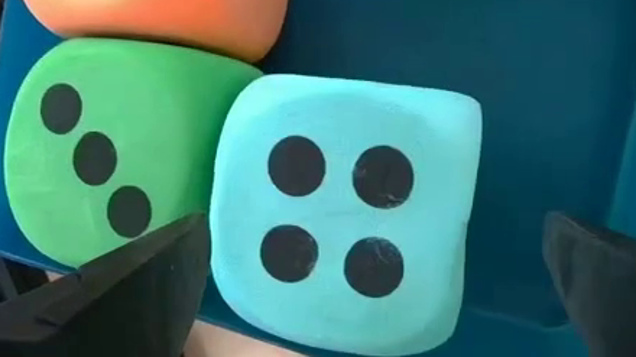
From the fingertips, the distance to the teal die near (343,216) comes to 0.020 m.
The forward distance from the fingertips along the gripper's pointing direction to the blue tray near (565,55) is 0.099 m.
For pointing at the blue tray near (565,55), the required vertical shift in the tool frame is up.
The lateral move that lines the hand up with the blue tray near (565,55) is 0.084 m to the right.
